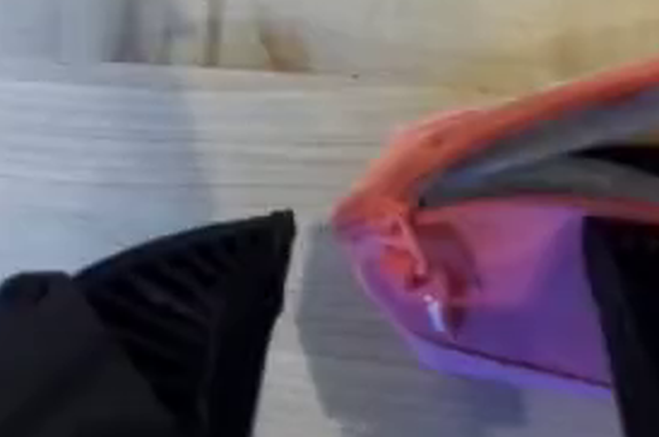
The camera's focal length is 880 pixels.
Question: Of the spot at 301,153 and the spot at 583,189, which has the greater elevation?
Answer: spot at 583,189

